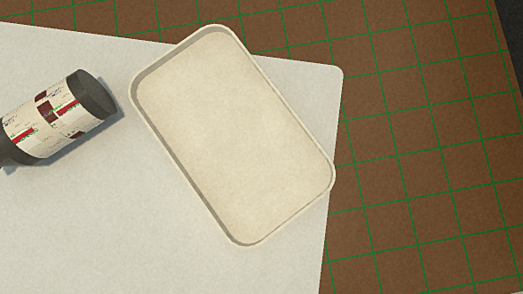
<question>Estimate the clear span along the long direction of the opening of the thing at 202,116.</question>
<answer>about 10.7in</answer>
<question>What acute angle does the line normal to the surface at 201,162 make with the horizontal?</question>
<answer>about 90 deg</answer>
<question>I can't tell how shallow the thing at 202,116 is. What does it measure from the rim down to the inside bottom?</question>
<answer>about 0.7in</answer>
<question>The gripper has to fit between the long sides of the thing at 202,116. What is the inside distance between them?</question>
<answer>about 6.3in</answer>
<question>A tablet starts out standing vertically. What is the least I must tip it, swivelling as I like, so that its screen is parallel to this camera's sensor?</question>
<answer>about 84 deg</answer>
